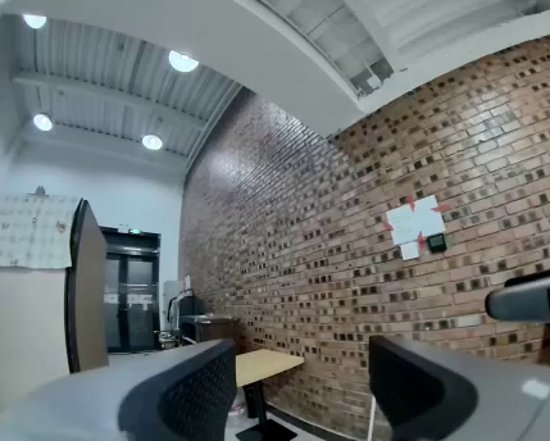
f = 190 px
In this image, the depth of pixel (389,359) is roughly 0.06 m.
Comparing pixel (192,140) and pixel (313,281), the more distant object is pixel (192,140).
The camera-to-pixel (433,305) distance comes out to 0.73 m.
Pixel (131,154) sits 5.15 m from the camera.
